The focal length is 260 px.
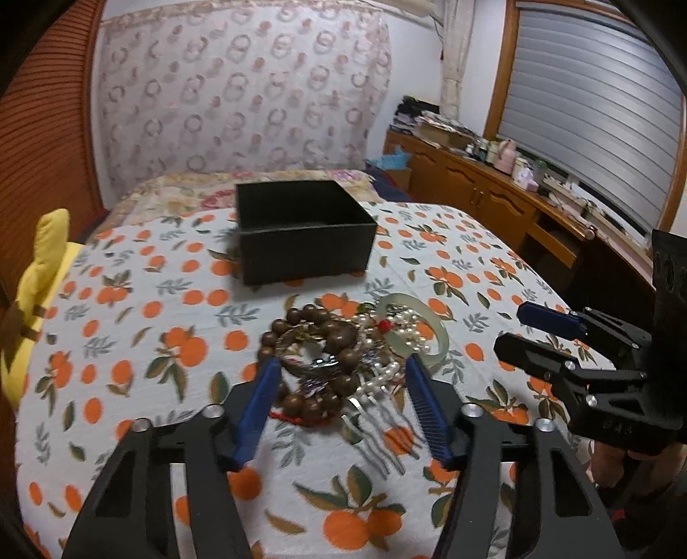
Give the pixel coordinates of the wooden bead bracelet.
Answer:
(309, 344)

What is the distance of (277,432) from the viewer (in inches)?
5.68

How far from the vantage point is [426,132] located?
5.381 feet

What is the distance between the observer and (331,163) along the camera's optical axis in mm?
2055

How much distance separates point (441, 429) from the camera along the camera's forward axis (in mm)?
70

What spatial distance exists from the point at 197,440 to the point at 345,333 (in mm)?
116

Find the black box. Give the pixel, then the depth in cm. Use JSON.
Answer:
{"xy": [303, 230], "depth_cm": 21.6}

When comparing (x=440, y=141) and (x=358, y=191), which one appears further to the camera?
(x=440, y=141)

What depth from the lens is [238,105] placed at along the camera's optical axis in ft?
4.822

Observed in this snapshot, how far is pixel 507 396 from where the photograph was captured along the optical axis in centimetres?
18.3

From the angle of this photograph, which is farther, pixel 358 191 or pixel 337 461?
pixel 358 191

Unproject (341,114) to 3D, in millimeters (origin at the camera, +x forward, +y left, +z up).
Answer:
(1780, 15, 1432)

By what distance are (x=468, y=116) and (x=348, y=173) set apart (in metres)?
1.253

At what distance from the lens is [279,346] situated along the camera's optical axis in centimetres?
18.5

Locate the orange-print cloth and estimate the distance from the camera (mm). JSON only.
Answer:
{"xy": [129, 301], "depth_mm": 194}

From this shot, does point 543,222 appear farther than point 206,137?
No

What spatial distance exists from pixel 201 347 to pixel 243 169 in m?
2.052

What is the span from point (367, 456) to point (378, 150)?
2451mm

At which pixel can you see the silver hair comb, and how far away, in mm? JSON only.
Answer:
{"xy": [356, 405], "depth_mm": 167}

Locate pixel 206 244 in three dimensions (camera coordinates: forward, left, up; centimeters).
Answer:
(27.8, 16.1, 5.7)

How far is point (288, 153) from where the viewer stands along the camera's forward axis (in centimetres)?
188.1
